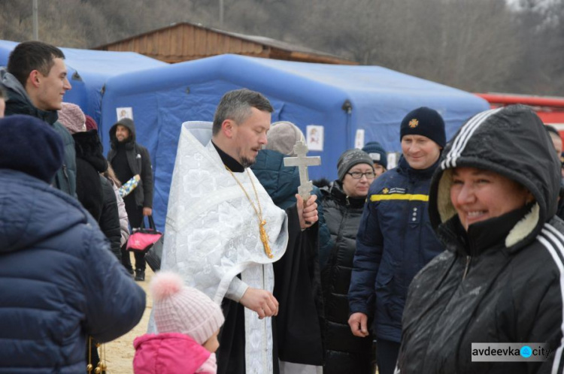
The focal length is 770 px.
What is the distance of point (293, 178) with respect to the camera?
4.38 metres

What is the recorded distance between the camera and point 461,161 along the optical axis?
2.16 metres

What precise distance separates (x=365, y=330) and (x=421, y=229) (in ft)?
2.36

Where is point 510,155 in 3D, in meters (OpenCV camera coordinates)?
(0.61, -0.08, 2.07)

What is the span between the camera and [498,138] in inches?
83.0

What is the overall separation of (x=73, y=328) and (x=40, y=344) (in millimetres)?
105

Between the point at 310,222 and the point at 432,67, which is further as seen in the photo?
the point at 432,67

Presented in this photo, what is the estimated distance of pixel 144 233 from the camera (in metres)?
8.99

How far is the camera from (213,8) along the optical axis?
4628 centimetres

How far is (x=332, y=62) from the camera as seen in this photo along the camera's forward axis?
69.7 feet

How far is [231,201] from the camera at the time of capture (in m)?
3.87

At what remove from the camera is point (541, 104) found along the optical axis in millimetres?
19547

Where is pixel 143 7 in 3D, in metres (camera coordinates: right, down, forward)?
(-6.76, -8.78, 37.62)

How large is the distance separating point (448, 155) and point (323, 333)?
2.23 metres

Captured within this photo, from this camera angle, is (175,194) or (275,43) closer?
(175,194)

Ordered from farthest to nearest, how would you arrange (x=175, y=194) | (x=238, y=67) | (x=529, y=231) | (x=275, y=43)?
(x=275, y=43) > (x=238, y=67) > (x=175, y=194) > (x=529, y=231)

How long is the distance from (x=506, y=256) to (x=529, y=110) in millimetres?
426

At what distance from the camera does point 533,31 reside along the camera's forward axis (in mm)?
51750

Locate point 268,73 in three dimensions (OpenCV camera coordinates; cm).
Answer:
(-20, -167, 1133)

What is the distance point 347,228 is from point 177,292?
2252mm

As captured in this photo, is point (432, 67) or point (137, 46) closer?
point (137, 46)

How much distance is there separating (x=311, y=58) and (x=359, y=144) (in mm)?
9901

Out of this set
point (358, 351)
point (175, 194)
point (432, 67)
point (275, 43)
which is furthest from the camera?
point (432, 67)
